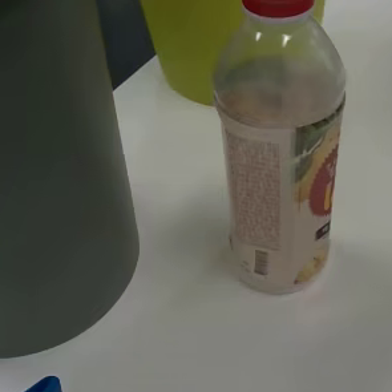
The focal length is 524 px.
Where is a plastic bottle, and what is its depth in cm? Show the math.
Pixel: (279, 120)
Opposite edges: (219, 114), (342, 114)
Apparent size = 342 - 219 = 123 px
Actual size ≈ 6.1 cm
Distance = focal length · actual size / apparent size = 524 · 6.1 / 123 = 26.0 cm
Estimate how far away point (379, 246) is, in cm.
38.2
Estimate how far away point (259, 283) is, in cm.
35.2
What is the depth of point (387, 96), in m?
0.497
